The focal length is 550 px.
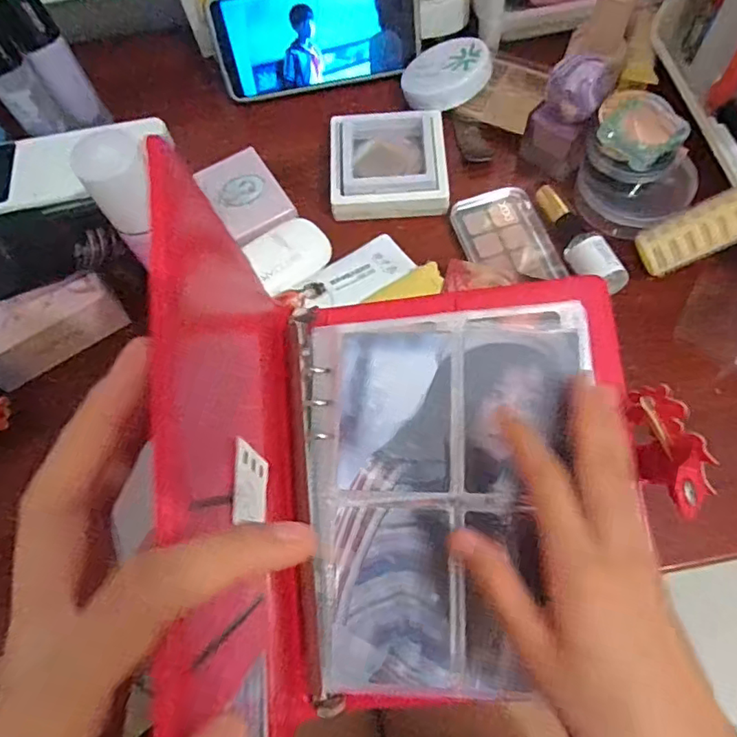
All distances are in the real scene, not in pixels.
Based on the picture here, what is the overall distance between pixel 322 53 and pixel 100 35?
6.93 inches

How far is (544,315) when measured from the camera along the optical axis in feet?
1.00

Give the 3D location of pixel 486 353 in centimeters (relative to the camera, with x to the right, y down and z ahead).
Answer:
(6.6, -0.8, 30.2)

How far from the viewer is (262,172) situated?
0.42 metres

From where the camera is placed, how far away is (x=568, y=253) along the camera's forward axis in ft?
1.26

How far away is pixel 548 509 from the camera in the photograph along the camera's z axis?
0.23m

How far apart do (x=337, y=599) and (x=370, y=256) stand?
0.760ft

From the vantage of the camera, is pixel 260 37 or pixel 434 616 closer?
pixel 434 616

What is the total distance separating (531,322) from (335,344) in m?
0.11

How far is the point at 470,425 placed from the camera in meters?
0.29

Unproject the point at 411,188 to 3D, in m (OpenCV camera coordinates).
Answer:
(0.033, -0.135, 0.410)

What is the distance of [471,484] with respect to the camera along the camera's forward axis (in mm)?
291

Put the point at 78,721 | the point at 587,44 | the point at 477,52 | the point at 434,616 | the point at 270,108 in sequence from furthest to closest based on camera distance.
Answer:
1. the point at 270,108
2. the point at 477,52
3. the point at 587,44
4. the point at 434,616
5. the point at 78,721

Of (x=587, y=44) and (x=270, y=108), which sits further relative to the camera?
(x=270, y=108)

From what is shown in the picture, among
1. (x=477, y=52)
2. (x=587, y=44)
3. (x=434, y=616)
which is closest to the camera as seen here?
(x=434, y=616)

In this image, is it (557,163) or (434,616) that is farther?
(557,163)

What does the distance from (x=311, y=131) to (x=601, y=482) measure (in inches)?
15.69

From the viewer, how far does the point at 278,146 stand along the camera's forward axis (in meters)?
0.50

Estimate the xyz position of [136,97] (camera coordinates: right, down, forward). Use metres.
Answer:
(-0.201, -0.235, 0.478)

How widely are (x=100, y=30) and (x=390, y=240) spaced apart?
28.7 cm

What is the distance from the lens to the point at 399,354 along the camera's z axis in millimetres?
308

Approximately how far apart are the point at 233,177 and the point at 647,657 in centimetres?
39.4

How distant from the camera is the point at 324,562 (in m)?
0.30
